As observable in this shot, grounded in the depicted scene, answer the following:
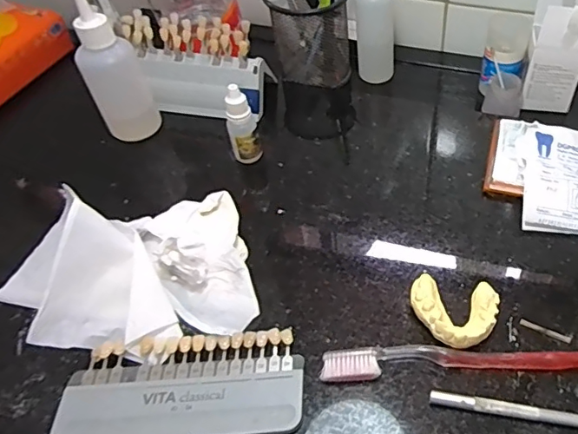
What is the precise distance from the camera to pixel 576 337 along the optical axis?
325 mm

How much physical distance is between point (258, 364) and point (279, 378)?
1.8 centimetres

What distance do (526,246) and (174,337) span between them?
0.270 metres

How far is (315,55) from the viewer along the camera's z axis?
557 millimetres

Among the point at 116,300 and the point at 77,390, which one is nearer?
the point at 77,390

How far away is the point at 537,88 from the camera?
1.596 ft

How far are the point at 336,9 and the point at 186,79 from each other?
16.5 centimetres

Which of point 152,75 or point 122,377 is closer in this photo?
point 122,377

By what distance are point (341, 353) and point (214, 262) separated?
11.8 centimetres

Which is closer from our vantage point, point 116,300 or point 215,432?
point 215,432

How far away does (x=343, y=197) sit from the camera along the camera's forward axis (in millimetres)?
444

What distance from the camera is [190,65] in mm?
523

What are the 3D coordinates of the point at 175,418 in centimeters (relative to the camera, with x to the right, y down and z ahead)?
(-6.5, 12.3, 33.6)

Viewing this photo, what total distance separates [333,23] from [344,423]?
0.401 metres

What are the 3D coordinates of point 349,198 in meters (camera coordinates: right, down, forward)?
(0.055, -0.017, 0.442)

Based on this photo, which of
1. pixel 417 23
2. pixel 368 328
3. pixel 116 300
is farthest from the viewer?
pixel 417 23

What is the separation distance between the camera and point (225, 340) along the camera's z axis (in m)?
0.362

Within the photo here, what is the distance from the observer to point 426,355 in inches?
13.20

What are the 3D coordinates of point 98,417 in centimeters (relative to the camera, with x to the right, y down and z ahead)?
(-11.2, 12.2, 34.7)

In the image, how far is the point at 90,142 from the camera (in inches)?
20.45

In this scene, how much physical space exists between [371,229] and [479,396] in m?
0.158

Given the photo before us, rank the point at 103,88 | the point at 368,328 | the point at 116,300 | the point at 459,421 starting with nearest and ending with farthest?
the point at 459,421
the point at 368,328
the point at 116,300
the point at 103,88

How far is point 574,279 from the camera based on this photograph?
35.5 cm
